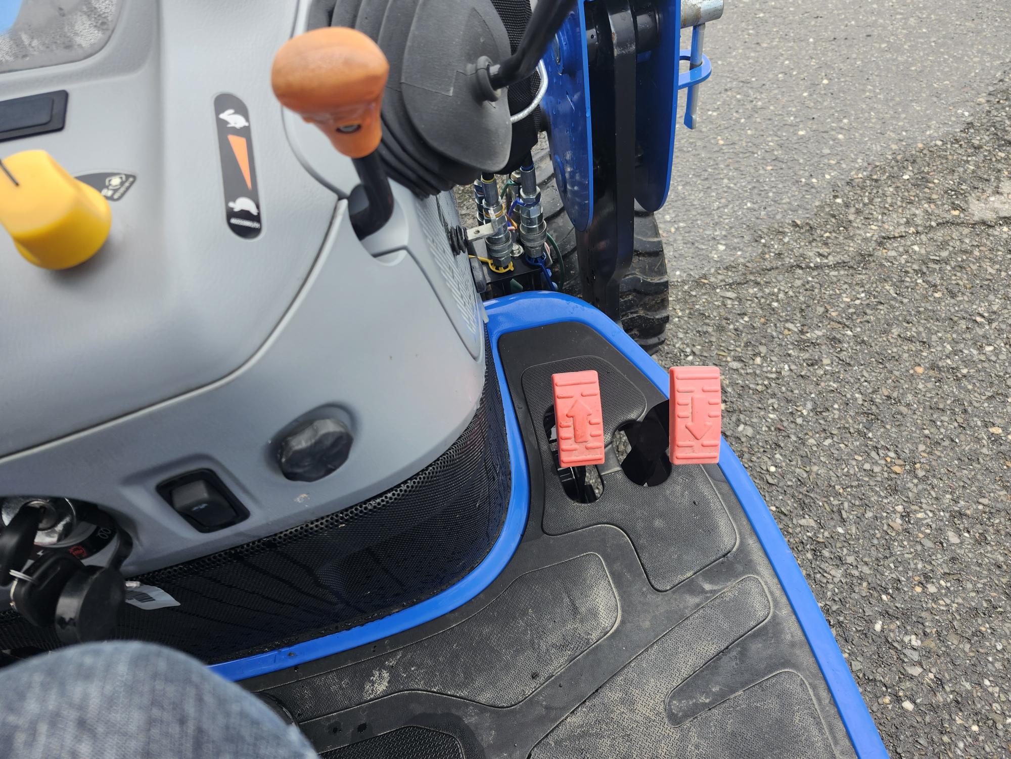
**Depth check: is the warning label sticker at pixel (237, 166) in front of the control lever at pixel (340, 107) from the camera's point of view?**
No

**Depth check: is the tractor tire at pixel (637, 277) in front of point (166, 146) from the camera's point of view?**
No

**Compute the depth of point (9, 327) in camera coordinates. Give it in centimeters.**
Roughly 50.3 cm

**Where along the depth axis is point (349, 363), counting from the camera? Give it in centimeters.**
Roughly 56.8 cm

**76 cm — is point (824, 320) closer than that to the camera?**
No

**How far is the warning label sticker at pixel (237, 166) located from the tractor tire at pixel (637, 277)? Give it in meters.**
Roughly 0.660 m

